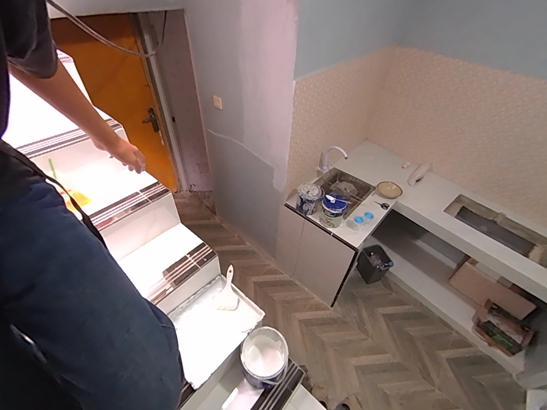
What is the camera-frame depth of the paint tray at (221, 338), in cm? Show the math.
Edge pixels: (254, 303), (185, 379)
Real size across the line of sight ≈ 40.5 cm
Size in the image = √((254 - 185)² + (379 - 303)²) = 103 px
Focal length ≈ 250 px
Distance from the camera = focal length · real size / size in the image = 250 · 40.5 / 103 = 98.3 cm
